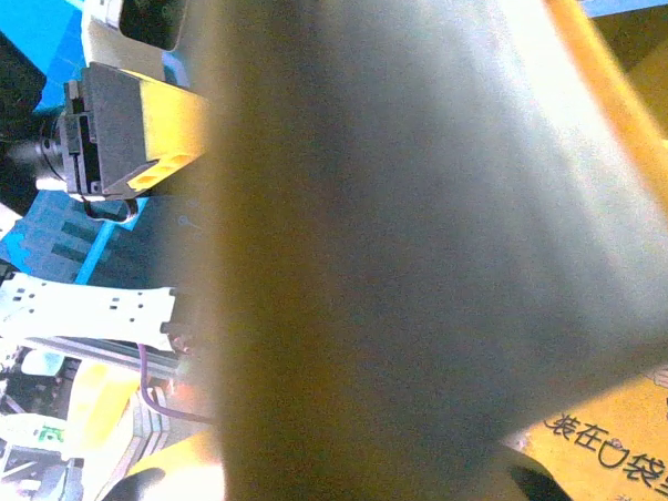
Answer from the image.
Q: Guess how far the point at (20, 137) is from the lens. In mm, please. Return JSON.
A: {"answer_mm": 271}
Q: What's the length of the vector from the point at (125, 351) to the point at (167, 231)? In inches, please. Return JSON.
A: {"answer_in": 9.5}
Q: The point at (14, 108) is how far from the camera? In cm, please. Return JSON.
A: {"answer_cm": 25.3}
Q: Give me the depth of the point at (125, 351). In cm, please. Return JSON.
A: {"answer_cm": 79.8}
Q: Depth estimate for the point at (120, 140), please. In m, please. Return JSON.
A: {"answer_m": 0.196}
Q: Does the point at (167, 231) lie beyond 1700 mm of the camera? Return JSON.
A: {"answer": false}
